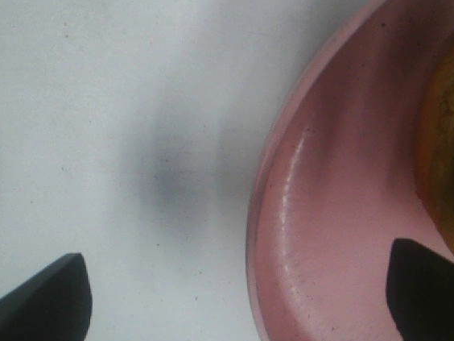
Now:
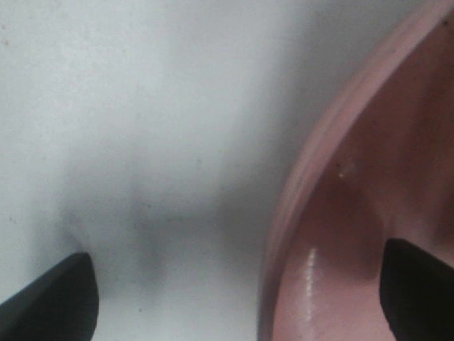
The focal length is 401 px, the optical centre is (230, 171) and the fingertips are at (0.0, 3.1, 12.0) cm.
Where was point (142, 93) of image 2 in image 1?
[163, 73]
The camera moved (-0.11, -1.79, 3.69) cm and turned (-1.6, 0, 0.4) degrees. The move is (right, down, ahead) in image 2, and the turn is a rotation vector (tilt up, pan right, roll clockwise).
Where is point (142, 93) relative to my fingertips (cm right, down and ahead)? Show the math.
In image 1: (163, 73)
Lens distortion: small
Corrected for the turn = (163, 73) rotated by (1.6, 0, -0.4) degrees = (162, 62)
Shift in y = 62 - 93 = -31 px
Pixels from centre = 62 - 171 = -109 px
Depth = (focal length × move down - pixels from centre × move ahead) / shift = (401 × (-1.79) - (-109) × 3.69) / (-31) = (-717.79 - (-402.21)) / (-31) = -315.58 / (-31) = 10.2 cm
Right of the camera = (x - centre x) × depth / focal length = (142 - 230) × 10.2 / 401 = -2.2 cm
Down from the camera = (y - centre y) × depth / focal length = (93 - 171) × 10.2 / 401 = -2.0 cm
Offset = (right, down, depth) - fingertips = (-2.2, -2.0, 10.2) - (0.0, 3.1, 12.0) = (-2.2, -5.1, -1.8) cm
Is that point where the fingertips would close? no
